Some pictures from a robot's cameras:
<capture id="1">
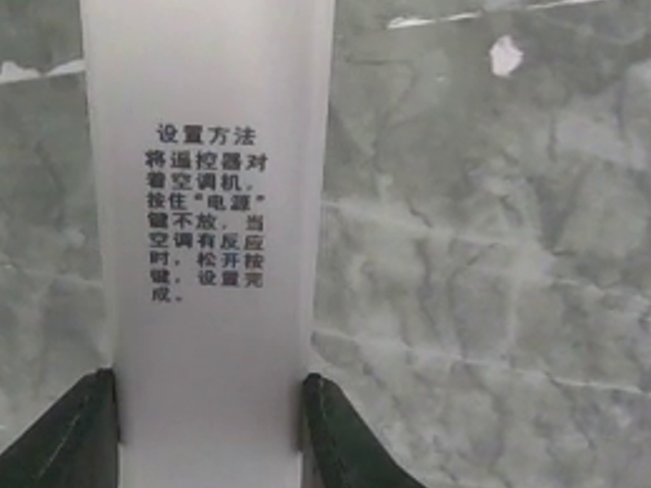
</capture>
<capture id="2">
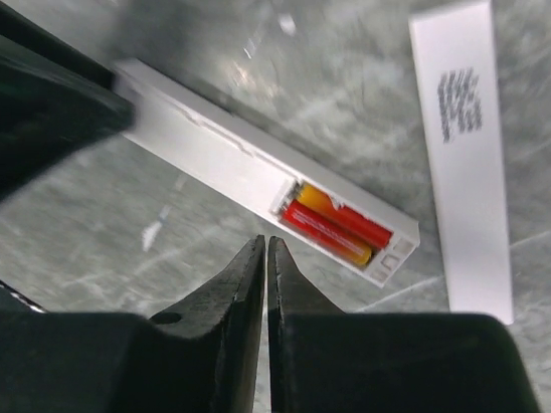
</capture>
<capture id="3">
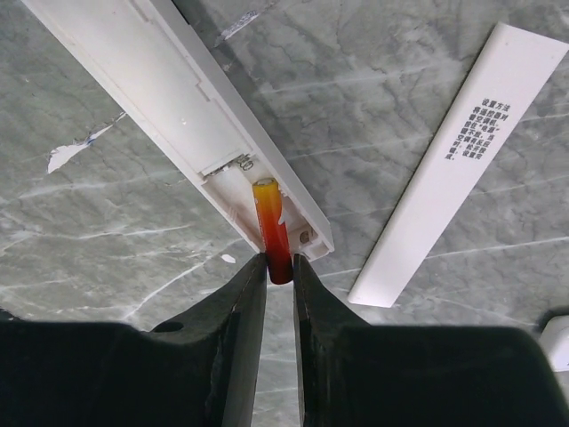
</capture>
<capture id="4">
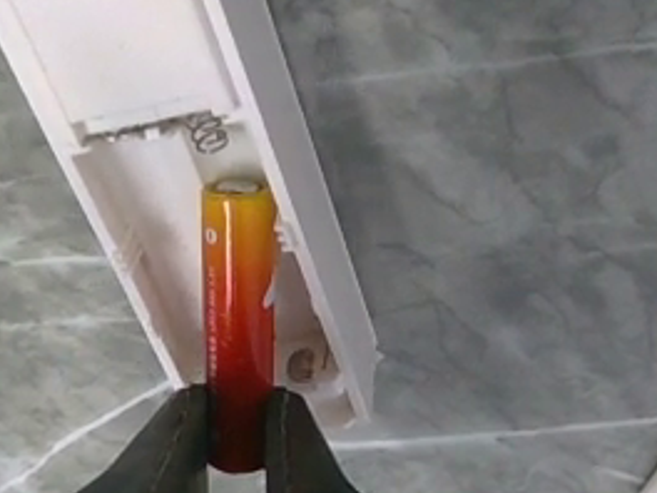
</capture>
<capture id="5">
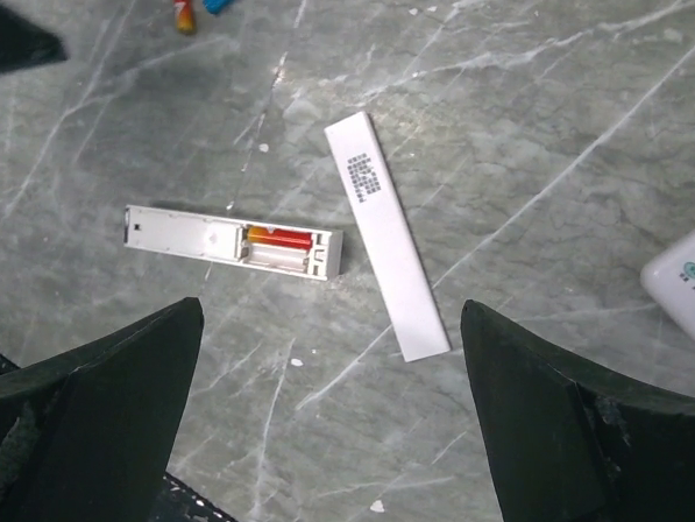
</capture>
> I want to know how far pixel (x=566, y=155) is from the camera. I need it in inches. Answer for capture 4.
5.8 in
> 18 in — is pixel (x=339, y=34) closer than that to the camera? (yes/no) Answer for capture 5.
yes
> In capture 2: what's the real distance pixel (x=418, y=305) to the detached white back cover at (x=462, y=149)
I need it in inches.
3.4 in
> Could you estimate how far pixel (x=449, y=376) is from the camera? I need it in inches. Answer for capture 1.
8.4 in
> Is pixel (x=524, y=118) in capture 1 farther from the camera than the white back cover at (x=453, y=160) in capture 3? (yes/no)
yes
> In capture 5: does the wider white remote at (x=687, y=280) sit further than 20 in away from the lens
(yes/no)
no
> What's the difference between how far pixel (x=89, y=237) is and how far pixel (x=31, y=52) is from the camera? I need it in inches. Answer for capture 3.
2.1 in
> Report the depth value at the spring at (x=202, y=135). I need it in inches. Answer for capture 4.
4.9 in
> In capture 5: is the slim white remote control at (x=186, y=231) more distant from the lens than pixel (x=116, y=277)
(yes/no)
no
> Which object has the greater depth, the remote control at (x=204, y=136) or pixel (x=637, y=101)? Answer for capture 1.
pixel (x=637, y=101)
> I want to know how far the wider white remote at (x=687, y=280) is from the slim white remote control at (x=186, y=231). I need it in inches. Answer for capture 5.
10.9 in
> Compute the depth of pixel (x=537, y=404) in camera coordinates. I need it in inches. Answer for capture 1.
8.7 in
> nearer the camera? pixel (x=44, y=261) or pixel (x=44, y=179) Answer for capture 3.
pixel (x=44, y=179)
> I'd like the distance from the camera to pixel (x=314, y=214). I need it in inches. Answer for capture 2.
6.8 in
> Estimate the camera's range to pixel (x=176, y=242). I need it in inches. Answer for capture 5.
11.7 in
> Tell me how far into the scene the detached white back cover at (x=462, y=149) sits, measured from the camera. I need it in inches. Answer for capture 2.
6.6 in
